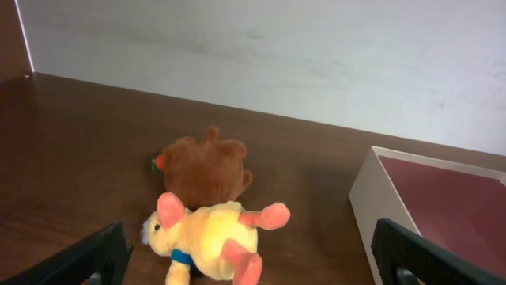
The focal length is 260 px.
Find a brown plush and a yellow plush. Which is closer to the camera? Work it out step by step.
Brown plush: at (206, 177), depth ≈ 28.9 cm
Yellow plush: at (208, 237), depth ≈ 21.9 cm
Depths: 21.9 < 28.9
Closer to the camera: yellow plush
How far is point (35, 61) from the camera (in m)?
0.607
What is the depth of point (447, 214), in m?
0.396
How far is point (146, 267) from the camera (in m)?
0.251
